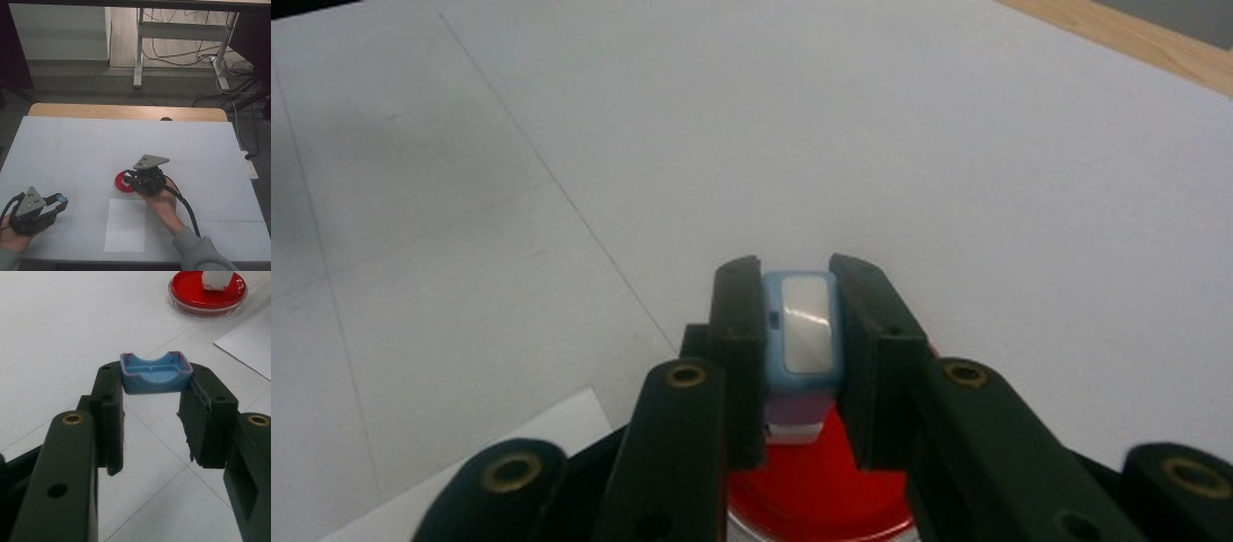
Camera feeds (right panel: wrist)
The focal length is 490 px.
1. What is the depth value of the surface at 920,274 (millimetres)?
180 mm
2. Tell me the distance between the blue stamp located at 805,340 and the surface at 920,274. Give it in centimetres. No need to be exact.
11 cm
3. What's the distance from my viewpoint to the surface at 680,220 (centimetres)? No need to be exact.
20 cm
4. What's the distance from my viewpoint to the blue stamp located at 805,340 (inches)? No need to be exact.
3 in
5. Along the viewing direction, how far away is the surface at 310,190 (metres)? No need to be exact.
0.21 m
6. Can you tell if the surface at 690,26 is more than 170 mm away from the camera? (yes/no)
yes
